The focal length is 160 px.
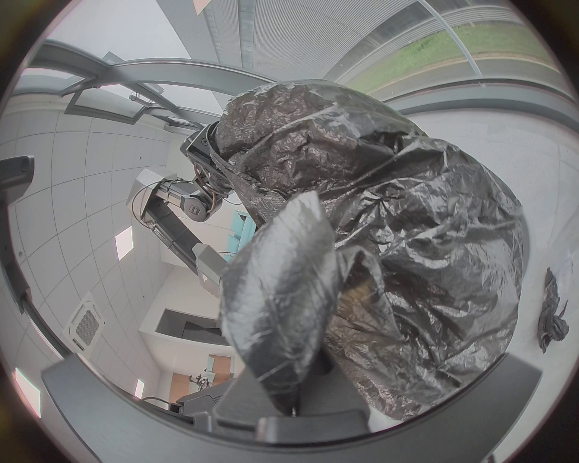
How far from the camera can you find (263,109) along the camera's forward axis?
99 mm

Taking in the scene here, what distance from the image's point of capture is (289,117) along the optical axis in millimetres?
96

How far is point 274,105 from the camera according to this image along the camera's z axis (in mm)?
95

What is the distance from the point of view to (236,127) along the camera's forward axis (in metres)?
0.117

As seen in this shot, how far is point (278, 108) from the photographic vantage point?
95 mm
